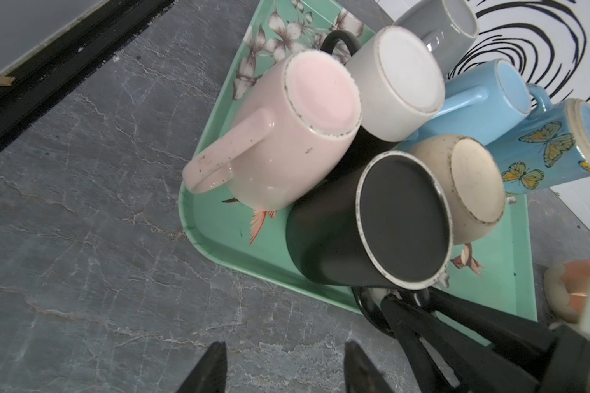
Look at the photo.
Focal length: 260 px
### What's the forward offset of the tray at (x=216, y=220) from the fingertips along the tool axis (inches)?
4.7

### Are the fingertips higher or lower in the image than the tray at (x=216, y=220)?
lower

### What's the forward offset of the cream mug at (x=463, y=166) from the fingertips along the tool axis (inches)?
5.0

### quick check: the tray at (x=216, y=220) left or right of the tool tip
left

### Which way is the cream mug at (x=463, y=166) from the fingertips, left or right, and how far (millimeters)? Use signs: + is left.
-138

